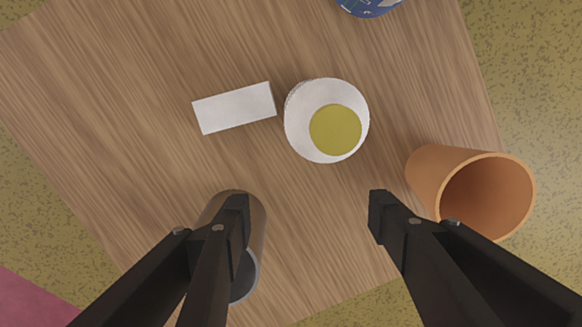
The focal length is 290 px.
Pointing the fingers straight at the block calls for a shift of 0.058 meters left and 0.043 meters up.
I can touch the bottle with my fingertips by moving 0.012 meters right, 0.044 meters up and 0.026 meters forward.
The picture puts the block at a depth of 0.263 meters.
